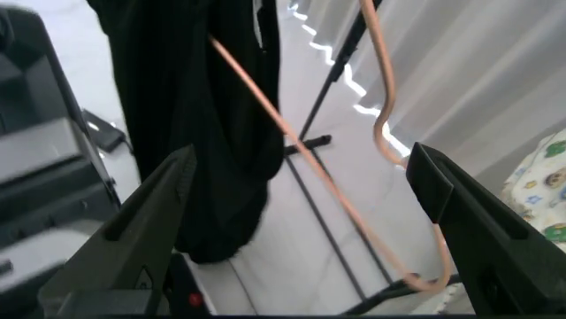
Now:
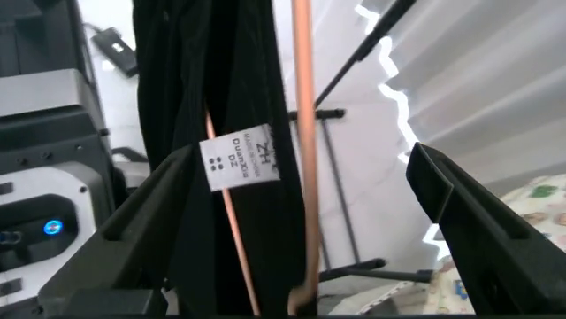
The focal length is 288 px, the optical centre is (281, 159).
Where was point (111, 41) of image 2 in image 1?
[85, 121]
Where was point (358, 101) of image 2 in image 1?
[339, 124]
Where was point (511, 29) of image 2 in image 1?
[458, 25]
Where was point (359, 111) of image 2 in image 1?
[342, 134]
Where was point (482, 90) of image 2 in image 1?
[451, 84]
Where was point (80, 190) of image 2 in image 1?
hidden
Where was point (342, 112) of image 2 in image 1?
[328, 137]
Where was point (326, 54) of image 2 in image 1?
[297, 89]
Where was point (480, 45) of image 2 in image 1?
[435, 46]
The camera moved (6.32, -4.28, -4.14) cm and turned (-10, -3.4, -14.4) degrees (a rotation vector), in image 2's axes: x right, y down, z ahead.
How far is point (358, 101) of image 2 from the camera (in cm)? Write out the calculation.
In image 1: (339, 124)
Lens distortion: small
Without the rotation = (339, 124) rotated by (10, 3.4, 14.4) degrees = (373, 90)
Disparity in x = 373 - 358 = 15 px
Pixels from centre = 373 - 281 = 92 px
Depth = (focal length × move right - pixels from centre × move ahead) / disparity = (288 × 6.32 - 92 × (-4.14)) / 15 = (1820.16 - (-380.88)) / 15 = 2201.04 / 15 = 146.7 cm
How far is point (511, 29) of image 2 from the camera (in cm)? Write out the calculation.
In image 1: (458, 25)
Lens distortion: small
Without the rotation = (458, 25) rotated by (10, 3.4, 14.4) degrees = (539, 10)
Disparity in x = 539 - 511 = 28 px
Pixels from centre = 539 - 281 = 258 px
Depth = (focal length × move right - pixels from centre × move ahead) / disparity = (288 × 6.32 - 258 × (-4.14)) / 28 = (1820.16 - (-1068.12)) / 28 = 2888.28 / 28 = 103.2 cm
